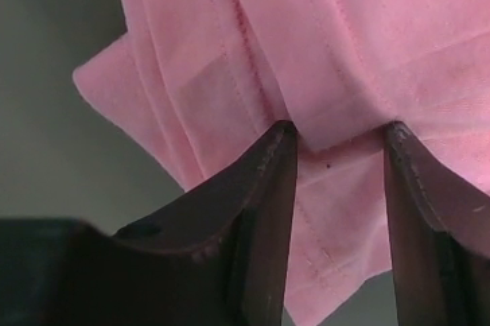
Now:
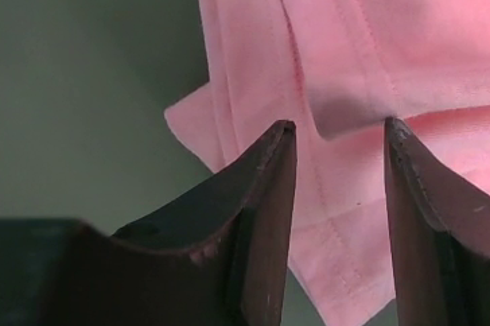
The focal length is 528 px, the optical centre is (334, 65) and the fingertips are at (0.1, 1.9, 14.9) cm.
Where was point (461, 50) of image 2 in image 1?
out of view
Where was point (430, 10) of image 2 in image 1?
out of view
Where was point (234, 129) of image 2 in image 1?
[169, 99]
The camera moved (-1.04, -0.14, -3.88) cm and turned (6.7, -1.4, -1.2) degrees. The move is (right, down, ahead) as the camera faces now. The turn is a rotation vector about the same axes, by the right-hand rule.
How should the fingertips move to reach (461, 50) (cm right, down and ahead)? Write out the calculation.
Same point in image 1: out of view, so can't triangulate
Estimated depth ~ 16.4 cm
Right of the camera = (x - centre x) * depth / focal length = (461 - 334) * 16.4 / 528 = 3.9 cm
Down from the camera = (y - centre y) * depth / focal length = (50 - 65) * 16.4 / 528 = -0.5 cm
Offset = (right, down, depth) - fingertips = (3.9, -0.5, 16.4) - (0.1, 1.9, 14.9) = (3.8, -2.4, 1.5) cm
Is that point where the fingertips would close? no
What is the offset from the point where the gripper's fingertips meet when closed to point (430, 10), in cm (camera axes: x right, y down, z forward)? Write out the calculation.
Same point in image 1: out of view, so can't triangulate
Estimated depth ~ 16.1 cm
Right of the camera = (x - centre x) * depth / focal length = (430 - 334) * 16.1 / 528 = 2.9 cm
Down from the camera = (y - centre y) * depth / focal length = (10 - 65) * 16.1 / 528 = -1.7 cm
Offset = (right, down, depth) - fingertips = (2.9, -1.7, 16.1) - (0.1, 1.9, 14.9) = (2.8, -3.6, 1.2) cm
Is that point where the fingertips would close? no
